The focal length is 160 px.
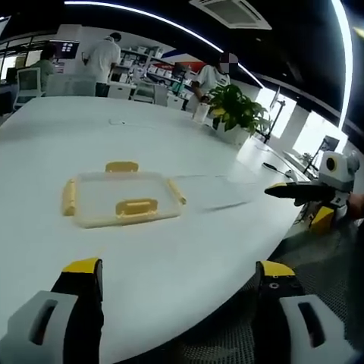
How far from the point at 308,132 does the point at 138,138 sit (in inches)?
231.30

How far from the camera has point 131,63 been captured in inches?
161.72

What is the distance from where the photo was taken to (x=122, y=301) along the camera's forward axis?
12.4 centimetres

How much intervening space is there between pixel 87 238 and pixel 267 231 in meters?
0.350

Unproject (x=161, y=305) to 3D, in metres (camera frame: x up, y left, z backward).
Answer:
(-0.134, 0.022, -0.135)

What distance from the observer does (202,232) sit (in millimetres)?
250

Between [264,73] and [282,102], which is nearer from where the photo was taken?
[282,102]

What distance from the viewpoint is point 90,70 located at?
71.30 inches

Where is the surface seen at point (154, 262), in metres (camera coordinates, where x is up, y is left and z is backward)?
(-0.099, 0.034, -0.179)

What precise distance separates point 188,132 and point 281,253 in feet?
2.056

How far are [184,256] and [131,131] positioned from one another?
0.448m

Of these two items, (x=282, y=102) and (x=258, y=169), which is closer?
(x=258, y=169)

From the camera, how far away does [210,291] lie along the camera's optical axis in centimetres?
16.7

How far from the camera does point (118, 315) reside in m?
0.109

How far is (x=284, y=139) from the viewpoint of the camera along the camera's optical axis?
15.427 feet

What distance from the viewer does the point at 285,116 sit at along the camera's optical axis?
14.876 ft

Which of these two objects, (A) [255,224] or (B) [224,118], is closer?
(A) [255,224]
